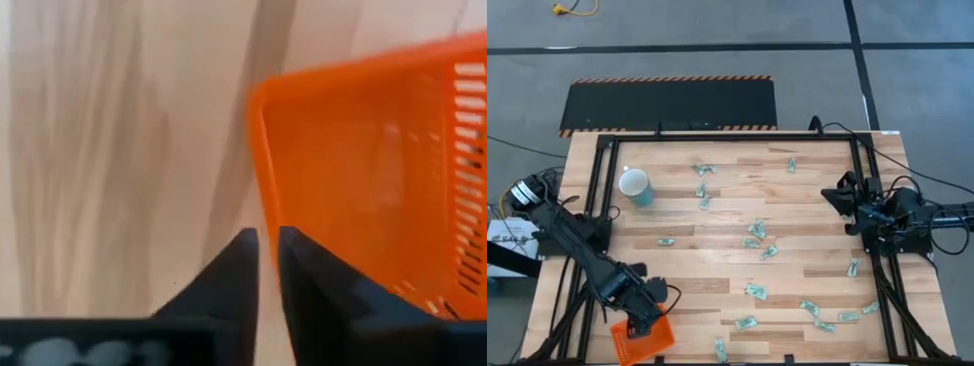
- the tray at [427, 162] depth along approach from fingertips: 89 millimeters
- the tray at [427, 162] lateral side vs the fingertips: right
